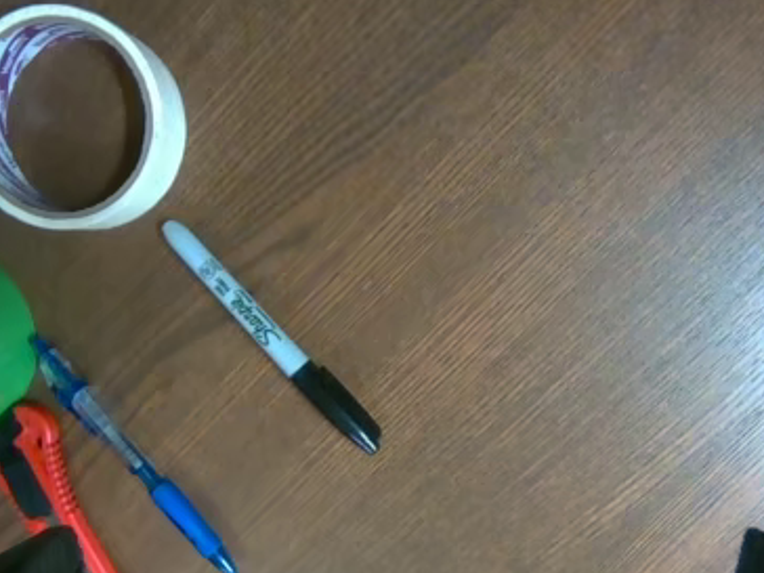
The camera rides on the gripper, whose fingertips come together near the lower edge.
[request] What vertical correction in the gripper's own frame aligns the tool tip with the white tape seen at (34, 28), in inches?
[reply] Go 2.5 inches up.
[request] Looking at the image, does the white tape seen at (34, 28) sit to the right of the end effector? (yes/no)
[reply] No
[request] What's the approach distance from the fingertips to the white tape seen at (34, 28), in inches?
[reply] About 9.2 inches, forward only.
